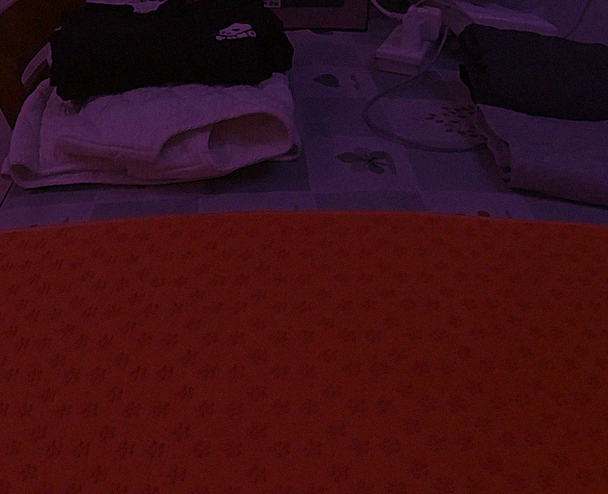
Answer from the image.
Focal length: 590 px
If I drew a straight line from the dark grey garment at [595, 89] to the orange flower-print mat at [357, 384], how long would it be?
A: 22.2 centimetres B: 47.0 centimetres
B

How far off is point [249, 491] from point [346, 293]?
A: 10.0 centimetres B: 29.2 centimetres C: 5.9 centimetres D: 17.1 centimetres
D

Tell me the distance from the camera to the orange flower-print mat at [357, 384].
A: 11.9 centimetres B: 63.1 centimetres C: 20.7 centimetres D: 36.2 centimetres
D

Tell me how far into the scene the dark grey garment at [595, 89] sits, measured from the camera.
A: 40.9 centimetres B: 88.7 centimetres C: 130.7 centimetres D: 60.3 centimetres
D

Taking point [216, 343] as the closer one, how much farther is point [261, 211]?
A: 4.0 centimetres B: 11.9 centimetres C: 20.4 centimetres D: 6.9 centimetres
B

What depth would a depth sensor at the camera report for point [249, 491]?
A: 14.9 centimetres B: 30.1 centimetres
B

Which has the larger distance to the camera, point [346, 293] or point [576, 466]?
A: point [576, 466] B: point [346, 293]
B

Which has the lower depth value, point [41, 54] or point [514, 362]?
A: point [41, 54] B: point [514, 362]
B

